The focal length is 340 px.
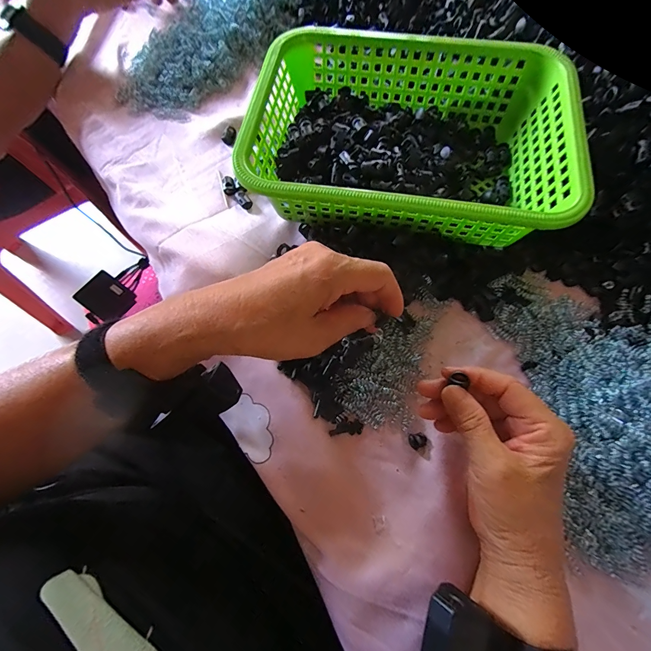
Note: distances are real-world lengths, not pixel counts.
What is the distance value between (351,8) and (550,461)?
586 mm

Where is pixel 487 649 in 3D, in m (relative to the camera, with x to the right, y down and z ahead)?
(0.091, 0.182, 0.191)

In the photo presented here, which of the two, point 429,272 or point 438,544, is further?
point 429,272

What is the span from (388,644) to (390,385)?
18.0 cm

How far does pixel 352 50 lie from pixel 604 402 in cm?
41.5

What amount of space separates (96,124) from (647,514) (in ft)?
2.216

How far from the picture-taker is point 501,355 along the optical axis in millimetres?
315

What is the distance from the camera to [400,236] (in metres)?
0.322

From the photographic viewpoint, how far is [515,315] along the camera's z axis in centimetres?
32.0

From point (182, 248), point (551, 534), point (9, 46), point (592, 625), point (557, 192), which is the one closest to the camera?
point (551, 534)

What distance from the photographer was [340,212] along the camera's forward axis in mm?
321

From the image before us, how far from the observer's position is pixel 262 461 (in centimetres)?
28.8

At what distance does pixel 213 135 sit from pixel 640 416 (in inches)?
20.34

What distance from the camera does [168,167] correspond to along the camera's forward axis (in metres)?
0.399

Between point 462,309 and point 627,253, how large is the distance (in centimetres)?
16.3

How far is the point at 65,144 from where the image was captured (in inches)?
21.73

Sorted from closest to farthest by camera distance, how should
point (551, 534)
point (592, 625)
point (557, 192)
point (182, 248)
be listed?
point (551, 534)
point (592, 625)
point (557, 192)
point (182, 248)

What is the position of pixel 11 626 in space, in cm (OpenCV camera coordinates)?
(-14.6, 14.0, 15.8)

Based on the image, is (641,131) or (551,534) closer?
(551,534)

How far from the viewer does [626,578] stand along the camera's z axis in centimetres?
25.0

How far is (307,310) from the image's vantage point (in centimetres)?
20.4

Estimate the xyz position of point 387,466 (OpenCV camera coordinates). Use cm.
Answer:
(5.2, 11.7, 28.3)
